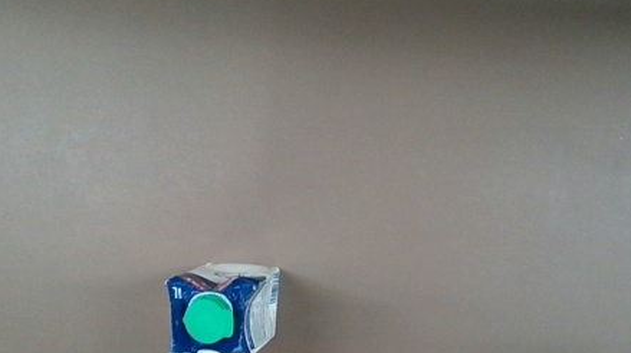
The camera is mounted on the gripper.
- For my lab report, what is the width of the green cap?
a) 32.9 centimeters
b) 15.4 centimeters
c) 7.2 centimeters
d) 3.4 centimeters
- d
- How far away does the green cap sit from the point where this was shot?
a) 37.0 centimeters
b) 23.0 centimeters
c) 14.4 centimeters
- a
